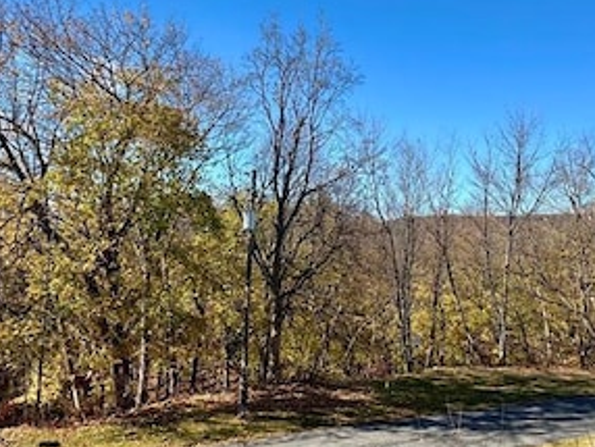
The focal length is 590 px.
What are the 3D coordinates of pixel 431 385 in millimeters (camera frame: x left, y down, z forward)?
(-3503, 4222, 15390)

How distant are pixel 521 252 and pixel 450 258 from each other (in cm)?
301

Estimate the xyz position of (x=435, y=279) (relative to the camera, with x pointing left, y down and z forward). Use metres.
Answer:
(-6.32, 2.56, 26.89)

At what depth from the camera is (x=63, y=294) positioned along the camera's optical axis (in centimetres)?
1010

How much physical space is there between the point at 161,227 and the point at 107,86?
3427mm

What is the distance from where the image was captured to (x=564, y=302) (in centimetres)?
2562

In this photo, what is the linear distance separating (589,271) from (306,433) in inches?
769

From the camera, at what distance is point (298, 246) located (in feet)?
61.3

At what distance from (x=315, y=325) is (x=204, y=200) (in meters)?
13.5

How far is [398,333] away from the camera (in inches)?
1078

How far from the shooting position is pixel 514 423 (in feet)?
37.7

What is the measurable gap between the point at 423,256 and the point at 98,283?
18.7 m

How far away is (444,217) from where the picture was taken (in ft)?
82.4

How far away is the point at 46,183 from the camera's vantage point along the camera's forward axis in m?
10.6

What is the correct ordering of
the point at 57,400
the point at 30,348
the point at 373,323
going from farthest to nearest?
the point at 373,323 > the point at 57,400 > the point at 30,348

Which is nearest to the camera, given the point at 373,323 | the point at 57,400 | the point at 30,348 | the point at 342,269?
the point at 30,348

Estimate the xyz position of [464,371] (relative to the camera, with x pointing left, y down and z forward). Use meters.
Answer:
(-5.17, 4.55, 18.19)

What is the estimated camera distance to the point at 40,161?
1254 centimetres

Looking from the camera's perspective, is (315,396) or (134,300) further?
(315,396)

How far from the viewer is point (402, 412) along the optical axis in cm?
1225

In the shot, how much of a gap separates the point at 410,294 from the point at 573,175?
8643mm

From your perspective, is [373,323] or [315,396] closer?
[315,396]
